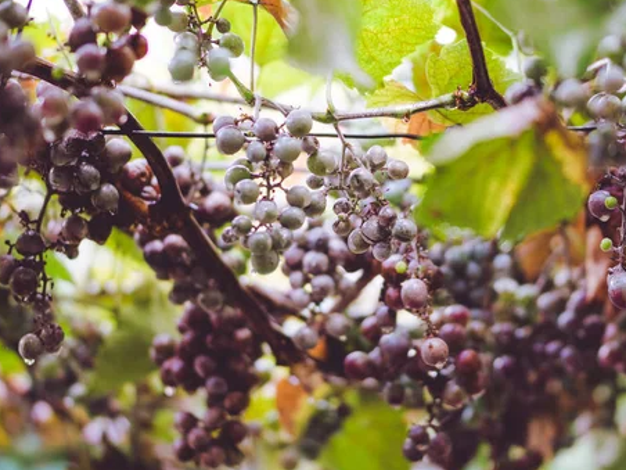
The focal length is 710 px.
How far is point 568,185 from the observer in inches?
13.4

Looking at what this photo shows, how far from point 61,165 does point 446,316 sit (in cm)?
34

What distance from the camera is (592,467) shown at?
1.22 metres

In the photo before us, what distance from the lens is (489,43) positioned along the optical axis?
681 mm

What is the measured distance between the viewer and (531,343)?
77 cm

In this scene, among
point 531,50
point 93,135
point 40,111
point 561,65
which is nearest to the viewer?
point 561,65

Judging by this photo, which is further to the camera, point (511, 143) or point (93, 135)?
point (93, 135)

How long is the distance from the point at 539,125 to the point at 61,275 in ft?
1.81

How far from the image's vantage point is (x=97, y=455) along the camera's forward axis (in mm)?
976

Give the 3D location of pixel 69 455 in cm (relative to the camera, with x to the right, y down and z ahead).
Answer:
(-35, 32, 104)

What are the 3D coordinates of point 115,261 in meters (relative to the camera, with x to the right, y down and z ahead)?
(-0.25, 0.03, 0.92)

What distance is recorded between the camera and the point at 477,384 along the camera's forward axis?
607mm

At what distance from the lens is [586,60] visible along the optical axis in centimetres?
32

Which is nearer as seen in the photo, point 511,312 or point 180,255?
point 180,255

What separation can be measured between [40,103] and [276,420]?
646 mm

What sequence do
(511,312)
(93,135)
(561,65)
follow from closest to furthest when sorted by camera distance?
(561,65)
(93,135)
(511,312)

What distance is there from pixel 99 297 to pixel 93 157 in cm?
51

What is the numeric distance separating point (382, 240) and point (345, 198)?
4 cm

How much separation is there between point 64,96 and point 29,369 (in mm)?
654

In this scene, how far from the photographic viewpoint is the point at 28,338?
503mm

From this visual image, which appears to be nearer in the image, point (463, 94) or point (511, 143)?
point (511, 143)

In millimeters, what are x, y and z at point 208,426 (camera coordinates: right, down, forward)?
(-100, 182, 686)

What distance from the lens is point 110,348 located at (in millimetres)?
811
